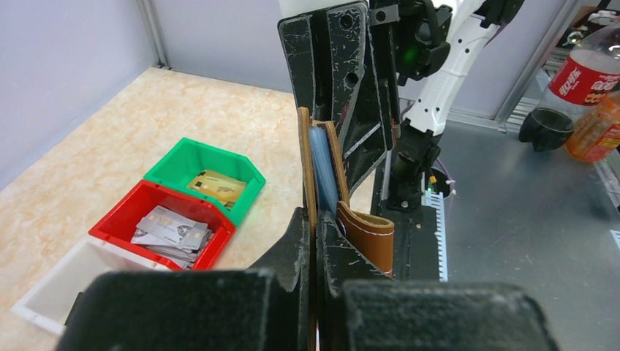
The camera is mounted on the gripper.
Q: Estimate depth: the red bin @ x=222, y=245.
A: 20.6 inches.
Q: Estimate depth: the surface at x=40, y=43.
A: 24.7 inches.
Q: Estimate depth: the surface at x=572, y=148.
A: 30.5 inches.
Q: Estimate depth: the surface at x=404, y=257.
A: 22.2 inches.
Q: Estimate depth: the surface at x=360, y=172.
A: 8.3 inches.
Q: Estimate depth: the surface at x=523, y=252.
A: 23.1 inches.
